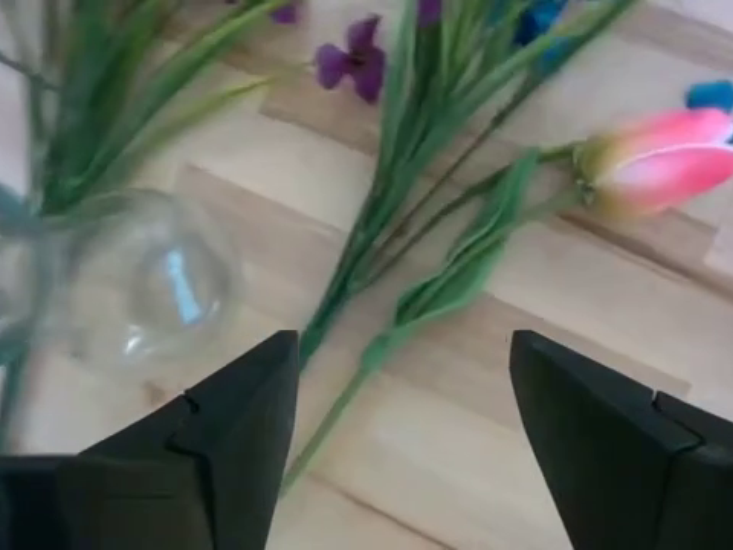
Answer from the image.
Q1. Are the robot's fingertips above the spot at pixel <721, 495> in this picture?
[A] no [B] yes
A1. [B]

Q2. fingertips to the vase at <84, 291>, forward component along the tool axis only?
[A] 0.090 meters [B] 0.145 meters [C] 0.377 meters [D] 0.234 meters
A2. [A]

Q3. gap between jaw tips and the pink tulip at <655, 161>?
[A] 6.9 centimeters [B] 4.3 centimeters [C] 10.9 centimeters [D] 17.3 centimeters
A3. [C]

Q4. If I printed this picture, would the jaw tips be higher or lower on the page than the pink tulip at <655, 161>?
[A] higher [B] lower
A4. [B]

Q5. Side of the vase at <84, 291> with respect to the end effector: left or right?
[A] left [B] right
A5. [A]

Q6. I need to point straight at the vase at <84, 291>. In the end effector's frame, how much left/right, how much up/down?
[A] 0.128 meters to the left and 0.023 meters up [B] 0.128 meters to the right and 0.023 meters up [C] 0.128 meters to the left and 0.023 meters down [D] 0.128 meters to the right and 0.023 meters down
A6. [C]

